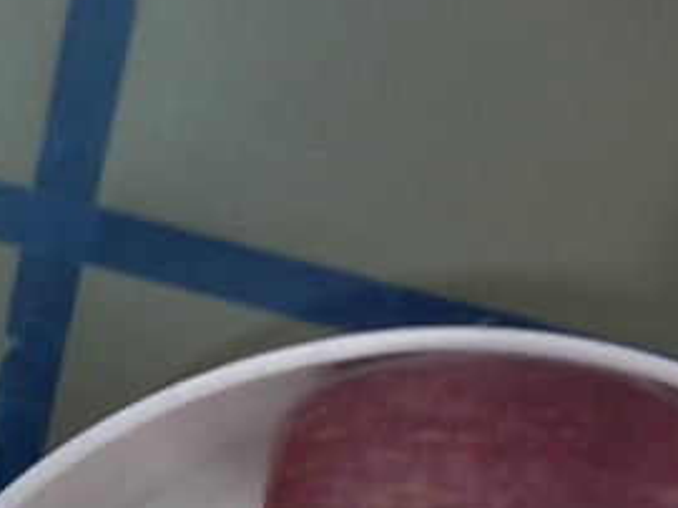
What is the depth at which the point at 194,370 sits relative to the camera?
0.636 ft

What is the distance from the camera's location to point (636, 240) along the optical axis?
0.188 m

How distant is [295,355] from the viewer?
0.165 m

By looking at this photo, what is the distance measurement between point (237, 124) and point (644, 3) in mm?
65

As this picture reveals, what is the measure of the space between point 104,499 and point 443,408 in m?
0.067

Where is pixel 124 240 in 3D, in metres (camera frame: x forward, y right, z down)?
(0.190, -0.034, -0.002)

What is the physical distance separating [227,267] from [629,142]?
67 mm

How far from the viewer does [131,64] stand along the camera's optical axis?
0.185m

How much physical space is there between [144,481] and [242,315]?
0.101 feet

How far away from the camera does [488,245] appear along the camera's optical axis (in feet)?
0.618

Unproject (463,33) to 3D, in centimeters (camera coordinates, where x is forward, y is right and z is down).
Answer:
(18.3, 1.9, -3.3)

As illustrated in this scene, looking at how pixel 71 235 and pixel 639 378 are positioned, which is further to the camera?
pixel 71 235

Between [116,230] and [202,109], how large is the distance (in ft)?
0.077

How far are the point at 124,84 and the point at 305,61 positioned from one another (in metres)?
0.028

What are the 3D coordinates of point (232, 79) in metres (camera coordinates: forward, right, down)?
(0.185, -0.016, -0.026)

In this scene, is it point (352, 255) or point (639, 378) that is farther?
point (352, 255)

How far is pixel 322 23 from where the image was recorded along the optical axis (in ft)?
0.601

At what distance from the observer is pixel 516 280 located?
0.621ft

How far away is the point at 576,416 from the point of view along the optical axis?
0.140m

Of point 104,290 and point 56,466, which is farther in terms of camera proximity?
point 104,290

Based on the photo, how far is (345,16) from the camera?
0.600 feet
